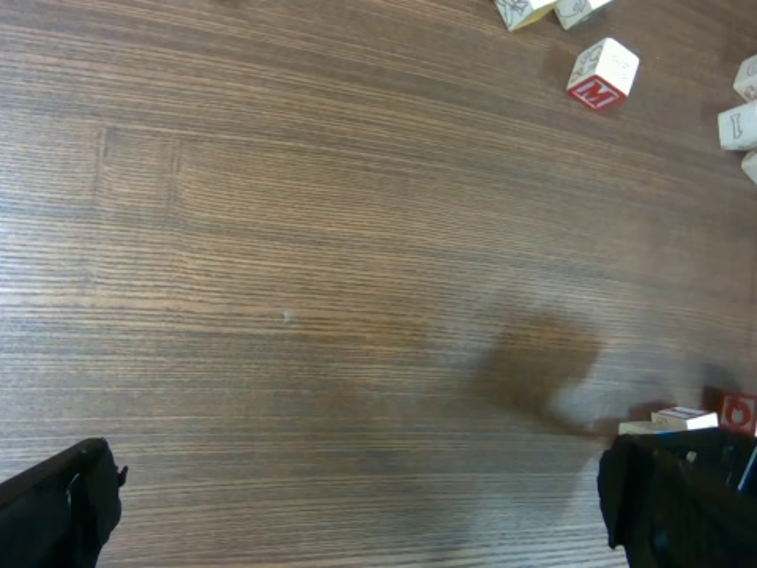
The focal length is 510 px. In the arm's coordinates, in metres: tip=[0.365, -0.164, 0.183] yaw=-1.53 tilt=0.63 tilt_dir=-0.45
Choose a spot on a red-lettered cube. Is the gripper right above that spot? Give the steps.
Red-lettered cube: at (603, 78)
Going straight down, the gripper lands at: (248, 375)
Gap right in the image ≈ 0.220 m
Gap up in the image ≈ 0.194 m
Image right, in the arm's axes = (cos(yaw), sin(yaw)) = (cos(-1.53), sin(-1.53)) = (0.041, -0.999)
Image up, in the arm's axes = (-sin(yaw), cos(yaw)) = (0.999, 0.041)
Move = gap right × image right + gap up × image up = 0.220 × (0.041, -0.999) + 0.194 × (0.999, 0.041) = (0.203, -0.212) m
New position = tip + move = (0.365, -0.164) + (0.203, -0.212) = (0.568, -0.376) m
Length of the move = √(0.203² + (-0.212)²) = 0.294 m
Lined up (within 0.02 m)? 0.294 ≥ 0.02, so no
